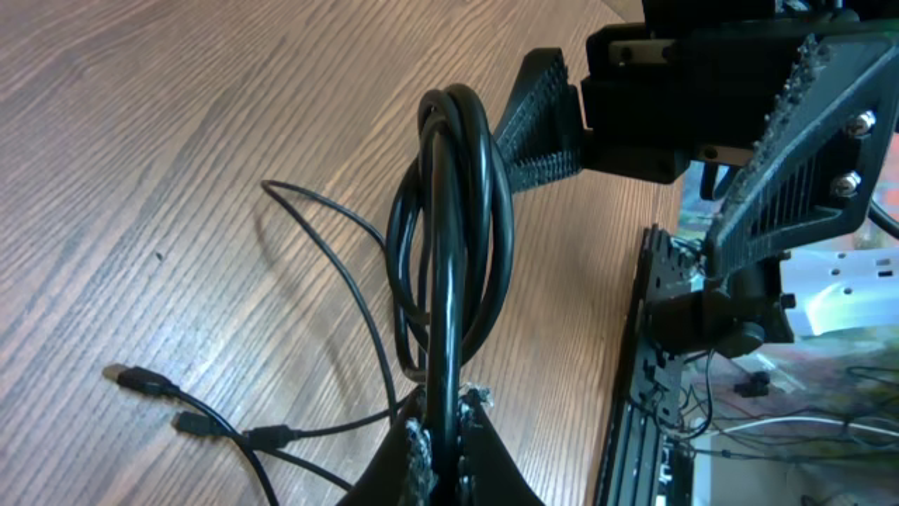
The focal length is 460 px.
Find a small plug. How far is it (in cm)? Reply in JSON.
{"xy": [135, 378], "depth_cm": 30.1}
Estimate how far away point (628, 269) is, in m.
0.575
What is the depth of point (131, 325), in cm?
31.5
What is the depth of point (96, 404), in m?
0.291
